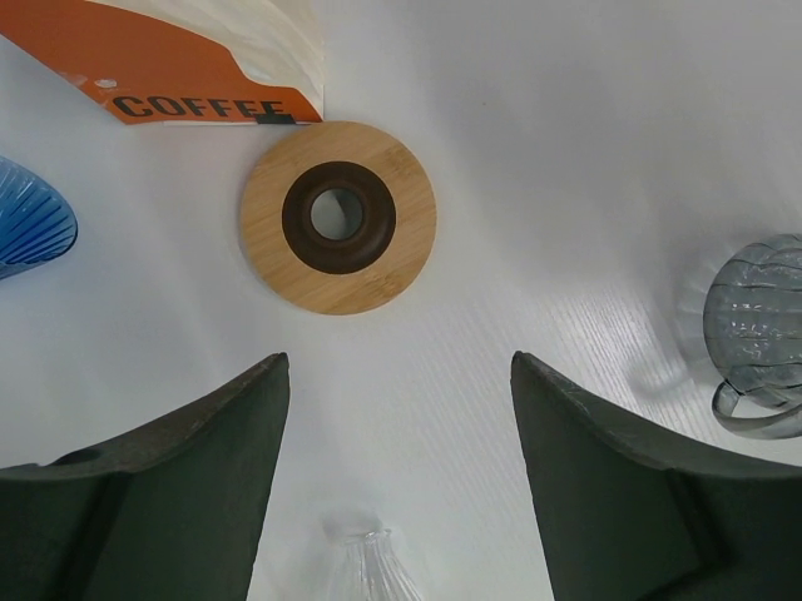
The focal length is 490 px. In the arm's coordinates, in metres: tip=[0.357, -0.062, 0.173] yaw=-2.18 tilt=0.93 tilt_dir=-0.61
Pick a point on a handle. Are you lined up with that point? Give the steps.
Handle: at (778, 426)
Spot straight below the gripper: (401, 346)
Gap right in the picture ≈ 0.184 m
Gap up in the picture ≈ -0.039 m
Picture right, in the arm's axes = (cos(yaw), sin(yaw)) = (cos(-2.18), sin(-2.18)) = (-0.572, -0.820)
Picture up, in the arm's axes = (-sin(yaw), cos(yaw)) = (0.820, -0.572)
Move = gap right * picture right + gap up * picture up = 0.184 * (-0.572, -0.820) + (-0.039) * (0.820, -0.572) = (-0.137, -0.129) m
Goal = tip + move = (0.357, -0.062) + (-0.137, -0.129) = (0.220, -0.191) m
Distance to move = sqrt((-0.137)^2 + (-0.129)^2) = 0.188 m
Lined up (within 0.02 m)? 0.188 >= 0.02, so no
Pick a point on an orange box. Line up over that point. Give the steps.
Orange box: at (148, 69)
Spot straight below the gripper: (401, 346)
Gap right in the picture ≈ -0.126 m
Gap up in the picture ≈ 0.140 m
Picture right, in the arm's axes = (cos(yaw), sin(yaw)) = (cos(-2.18), sin(-2.18)) = (-0.572, -0.820)
Picture up, in the arm's axes = (-sin(yaw), cos(yaw)) = (0.820, -0.572)
Move = gap right * picture right + gap up * picture up = -0.126 * (-0.572, -0.820) + 0.140 * (0.820, -0.572) = (0.187, 0.023) m
Goal = tip + move = (0.357, -0.062) + (0.187, 0.023) = (0.544, -0.039) m
Distance to move = sqrt(0.187^2 + 0.023^2) = 0.188 m
Lined up before moving (within 0.02 m)? 0.188 >= 0.02, so no
